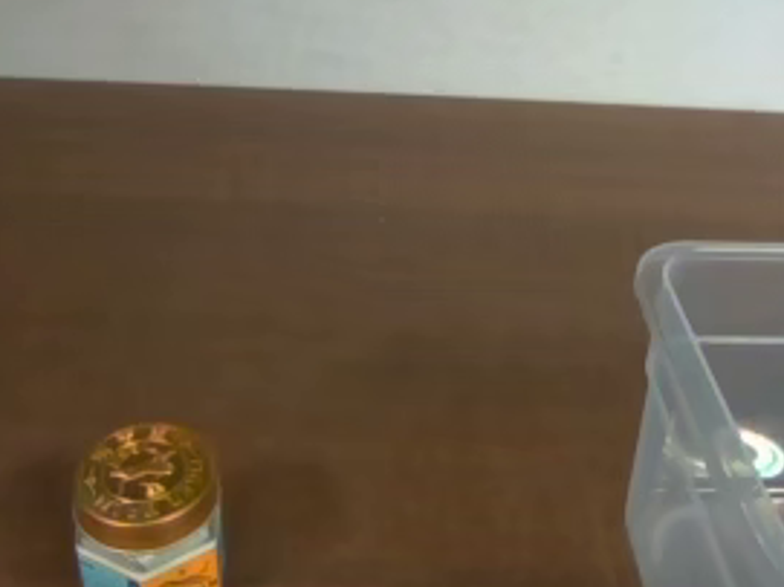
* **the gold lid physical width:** 3.8 centimetres.
